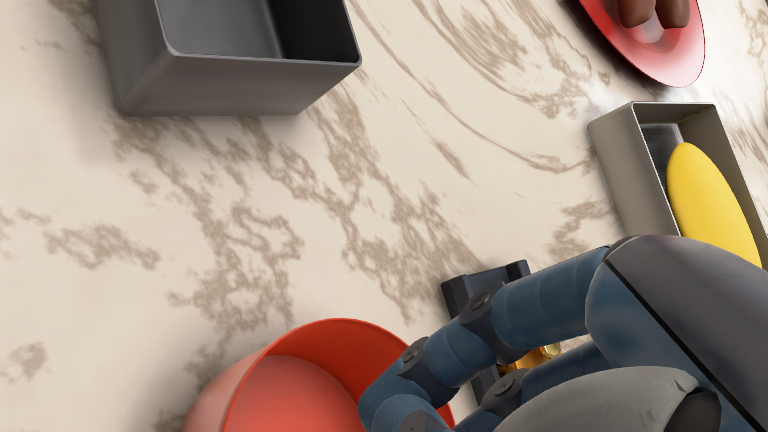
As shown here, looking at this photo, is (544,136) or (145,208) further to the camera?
(544,136)

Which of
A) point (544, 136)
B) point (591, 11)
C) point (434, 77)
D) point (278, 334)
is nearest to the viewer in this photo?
point (278, 334)

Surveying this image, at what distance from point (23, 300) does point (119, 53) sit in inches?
5.57

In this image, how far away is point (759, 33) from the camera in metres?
1.198

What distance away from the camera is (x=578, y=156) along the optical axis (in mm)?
688

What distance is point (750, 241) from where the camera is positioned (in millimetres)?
738

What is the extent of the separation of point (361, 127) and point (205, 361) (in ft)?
0.703

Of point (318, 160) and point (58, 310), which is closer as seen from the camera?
point (58, 310)

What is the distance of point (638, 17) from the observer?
30.67 inches

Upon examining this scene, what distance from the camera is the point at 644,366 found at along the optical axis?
0.276 ft

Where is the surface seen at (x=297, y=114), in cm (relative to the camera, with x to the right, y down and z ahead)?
(-5.9, -7.0, 46.6)

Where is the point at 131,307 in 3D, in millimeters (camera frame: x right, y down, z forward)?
(-134, 48, 359)

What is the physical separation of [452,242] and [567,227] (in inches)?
6.24

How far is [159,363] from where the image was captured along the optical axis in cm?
35.9

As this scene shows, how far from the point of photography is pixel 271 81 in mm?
399

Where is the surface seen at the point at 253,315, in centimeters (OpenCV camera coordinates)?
(-7.7, 5.9, 40.2)

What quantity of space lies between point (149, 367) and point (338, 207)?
0.169 m

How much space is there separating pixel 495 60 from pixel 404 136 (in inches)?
6.66

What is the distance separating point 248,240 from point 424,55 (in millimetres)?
255

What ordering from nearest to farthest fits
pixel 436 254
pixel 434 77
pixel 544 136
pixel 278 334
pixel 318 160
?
1. pixel 278 334
2. pixel 318 160
3. pixel 436 254
4. pixel 434 77
5. pixel 544 136

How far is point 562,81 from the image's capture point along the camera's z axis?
715 mm

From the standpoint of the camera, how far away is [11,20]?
368 mm

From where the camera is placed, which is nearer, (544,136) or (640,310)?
(640,310)
